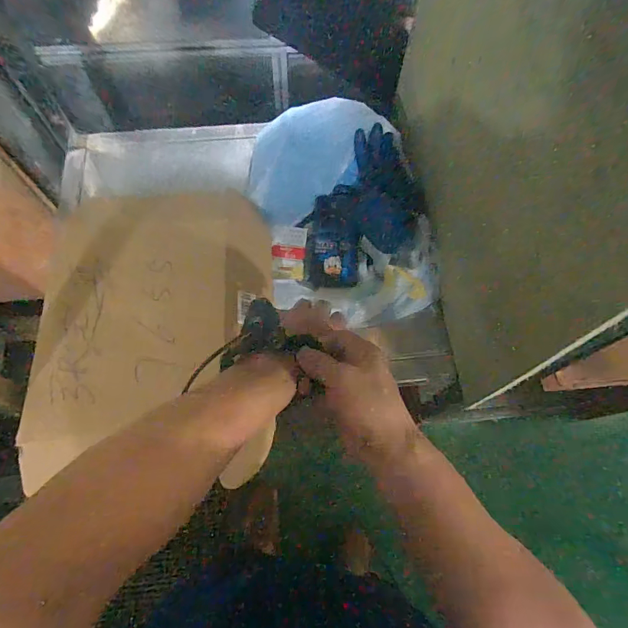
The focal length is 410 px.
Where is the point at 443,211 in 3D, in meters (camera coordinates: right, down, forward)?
(0.213, -0.169, 0.680)

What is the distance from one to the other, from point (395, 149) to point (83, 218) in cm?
52.3

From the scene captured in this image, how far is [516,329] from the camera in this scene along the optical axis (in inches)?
22.88

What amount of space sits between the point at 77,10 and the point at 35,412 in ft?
2.168

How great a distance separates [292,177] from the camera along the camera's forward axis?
2.253 feet

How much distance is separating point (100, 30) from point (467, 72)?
63.2cm

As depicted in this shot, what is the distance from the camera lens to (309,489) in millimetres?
369

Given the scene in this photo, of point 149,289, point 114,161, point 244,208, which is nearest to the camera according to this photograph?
point 149,289

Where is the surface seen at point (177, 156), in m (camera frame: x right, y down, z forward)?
(-0.267, -0.307, 0.809)

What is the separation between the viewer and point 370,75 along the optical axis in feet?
2.609

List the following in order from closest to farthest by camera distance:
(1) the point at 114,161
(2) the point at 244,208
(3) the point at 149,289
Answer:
(3) the point at 149,289, (2) the point at 244,208, (1) the point at 114,161

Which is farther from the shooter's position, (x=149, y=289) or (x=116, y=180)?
(x=116, y=180)

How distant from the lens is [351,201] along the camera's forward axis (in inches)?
28.02

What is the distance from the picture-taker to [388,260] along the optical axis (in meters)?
0.688

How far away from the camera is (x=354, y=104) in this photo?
689 millimetres

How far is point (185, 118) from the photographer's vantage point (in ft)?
2.870

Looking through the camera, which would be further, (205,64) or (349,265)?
(205,64)

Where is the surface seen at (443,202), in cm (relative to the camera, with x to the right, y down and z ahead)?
(21.3, -18.4, 68.0)

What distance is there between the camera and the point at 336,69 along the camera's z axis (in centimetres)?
80.4

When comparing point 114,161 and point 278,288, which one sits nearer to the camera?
point 278,288

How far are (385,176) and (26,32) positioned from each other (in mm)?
646

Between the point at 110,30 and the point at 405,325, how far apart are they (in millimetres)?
733

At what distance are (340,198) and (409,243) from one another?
141 mm
